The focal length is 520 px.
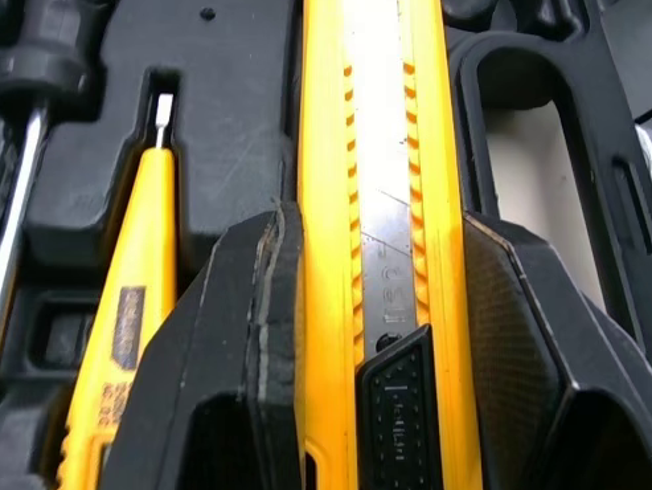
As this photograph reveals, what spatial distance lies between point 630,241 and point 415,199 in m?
0.051

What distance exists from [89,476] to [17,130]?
0.073 metres

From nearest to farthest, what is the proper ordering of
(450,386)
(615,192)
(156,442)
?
(156,442)
(450,386)
(615,192)

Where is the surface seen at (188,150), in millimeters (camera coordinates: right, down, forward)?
(-28, -20, 109)

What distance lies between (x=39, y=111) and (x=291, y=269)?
7.4 centimetres

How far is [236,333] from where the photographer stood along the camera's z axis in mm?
62

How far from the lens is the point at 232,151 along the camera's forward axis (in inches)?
4.30

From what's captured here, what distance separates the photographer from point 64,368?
101 millimetres

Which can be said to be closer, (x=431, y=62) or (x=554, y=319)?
(x=554, y=319)

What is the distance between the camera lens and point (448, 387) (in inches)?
3.34

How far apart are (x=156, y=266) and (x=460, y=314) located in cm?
5.8

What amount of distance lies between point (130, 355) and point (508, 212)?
0.090m

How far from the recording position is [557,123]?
136 millimetres

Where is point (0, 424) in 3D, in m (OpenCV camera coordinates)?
(-0.053, 0.029, 0.086)

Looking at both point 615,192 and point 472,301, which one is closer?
point 472,301

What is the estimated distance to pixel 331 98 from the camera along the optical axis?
4.13 inches

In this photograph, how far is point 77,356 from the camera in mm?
104

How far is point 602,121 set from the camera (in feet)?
0.396

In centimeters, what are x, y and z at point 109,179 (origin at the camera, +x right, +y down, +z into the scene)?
(-4.3, -1.3, 10.4)

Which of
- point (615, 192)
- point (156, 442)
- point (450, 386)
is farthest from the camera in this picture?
point (615, 192)

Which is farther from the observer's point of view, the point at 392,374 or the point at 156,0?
the point at 156,0

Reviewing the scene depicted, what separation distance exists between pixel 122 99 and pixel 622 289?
4.43 inches

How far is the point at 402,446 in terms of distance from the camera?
0.084 meters
